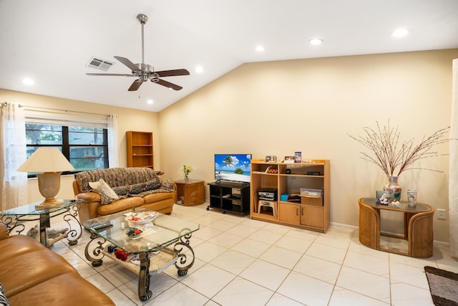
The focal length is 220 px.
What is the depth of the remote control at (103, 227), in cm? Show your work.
Edges: (91, 227), (112, 226)
Physical span across the line of sight: about 23.9 cm
Span in the image = sqrt((112 - 91)^2 + (227 - 226)^2) = 21 px
Depth = focal length * physical span / span in the image = 220 * 23.9 / 21 = 250.4 cm
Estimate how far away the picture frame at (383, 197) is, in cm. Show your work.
Edges: (383, 190), (383, 205)
Physical span across the line of sight: about 19.8 cm
Span in the image = 205 - 190 = 15 px
Depth = focal length * physical span / span in the image = 220 * 19.8 / 15 = 290.4 cm
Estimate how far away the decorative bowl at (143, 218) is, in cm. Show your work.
Edges: (125, 217), (158, 215)
Physical span across the line of sight: about 38.2 cm
Span in the image = sqrt((158 - 125)^2 + (217 - 215)^2) = 33 px
Depth = focal length * physical span / span in the image = 220 * 38.2 / 33 = 254.7 cm
